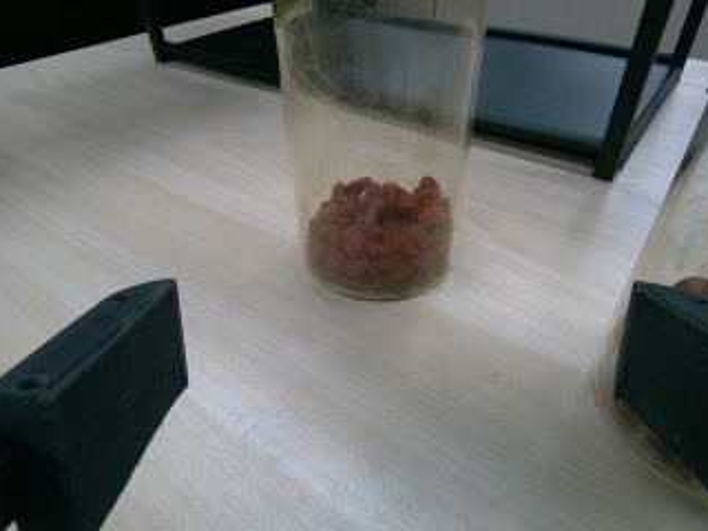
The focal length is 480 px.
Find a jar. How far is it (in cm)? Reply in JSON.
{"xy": [377, 58], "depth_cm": 13.5}
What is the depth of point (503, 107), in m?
0.314
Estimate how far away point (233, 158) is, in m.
0.283
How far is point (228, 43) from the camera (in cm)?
44.8
